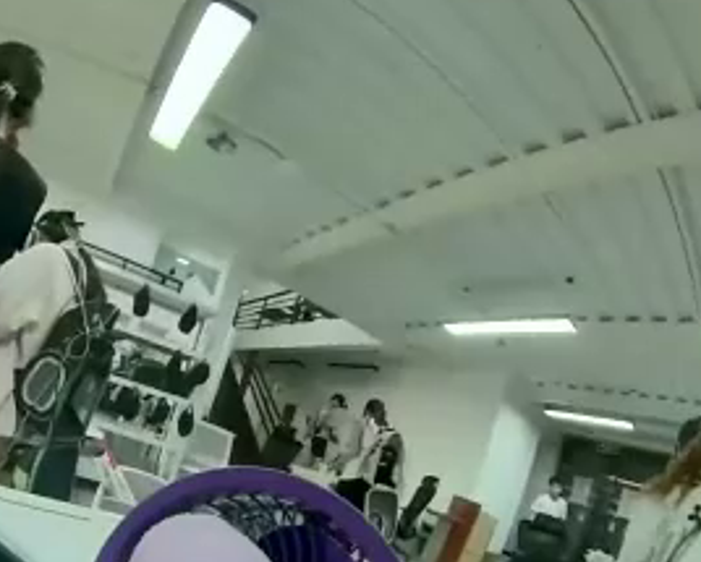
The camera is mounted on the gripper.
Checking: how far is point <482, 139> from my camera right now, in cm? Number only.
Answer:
252.9
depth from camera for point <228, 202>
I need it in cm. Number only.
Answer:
379.7
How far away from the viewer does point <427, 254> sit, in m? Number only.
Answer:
3.812
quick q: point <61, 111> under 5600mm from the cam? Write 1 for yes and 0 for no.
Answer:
1
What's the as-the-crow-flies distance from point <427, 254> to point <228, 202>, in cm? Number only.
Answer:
186.3
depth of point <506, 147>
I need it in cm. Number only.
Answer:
252.2
